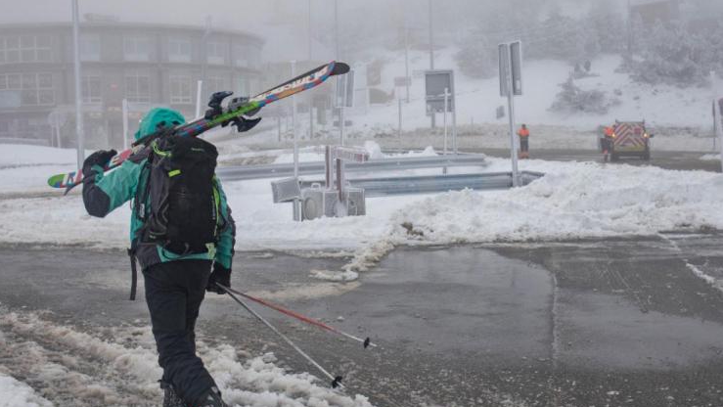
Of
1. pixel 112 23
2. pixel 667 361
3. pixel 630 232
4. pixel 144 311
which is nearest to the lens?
pixel 667 361

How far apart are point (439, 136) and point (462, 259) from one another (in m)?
45.0

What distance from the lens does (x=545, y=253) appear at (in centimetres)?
1071

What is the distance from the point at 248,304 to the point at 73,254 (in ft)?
14.8

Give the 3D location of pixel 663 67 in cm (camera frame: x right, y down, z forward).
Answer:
(2350, -1061, 6143)

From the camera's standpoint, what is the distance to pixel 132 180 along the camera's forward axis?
439 centimetres

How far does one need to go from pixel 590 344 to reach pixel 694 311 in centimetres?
161

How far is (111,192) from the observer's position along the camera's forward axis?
14.3ft

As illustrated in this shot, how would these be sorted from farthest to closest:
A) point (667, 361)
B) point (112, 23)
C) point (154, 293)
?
point (112, 23) > point (667, 361) > point (154, 293)

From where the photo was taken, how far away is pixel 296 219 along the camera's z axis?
567 inches

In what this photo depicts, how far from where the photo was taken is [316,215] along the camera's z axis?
46.4 ft

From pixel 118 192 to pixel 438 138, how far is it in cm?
5027

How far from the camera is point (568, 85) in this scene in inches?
2450

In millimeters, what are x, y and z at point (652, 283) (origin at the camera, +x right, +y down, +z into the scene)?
(3153, 866, 8590)

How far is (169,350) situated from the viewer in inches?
168

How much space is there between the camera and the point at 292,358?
19.6ft

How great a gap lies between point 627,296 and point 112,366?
4.94 metres

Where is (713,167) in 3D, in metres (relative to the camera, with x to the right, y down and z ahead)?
(10.44, -1.06, 23.37)

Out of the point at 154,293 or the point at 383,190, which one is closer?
the point at 154,293

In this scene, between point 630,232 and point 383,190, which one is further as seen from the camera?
point 383,190

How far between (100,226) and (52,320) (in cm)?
697

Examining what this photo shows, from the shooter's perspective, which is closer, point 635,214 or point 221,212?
point 221,212

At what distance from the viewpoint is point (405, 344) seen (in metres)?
6.43
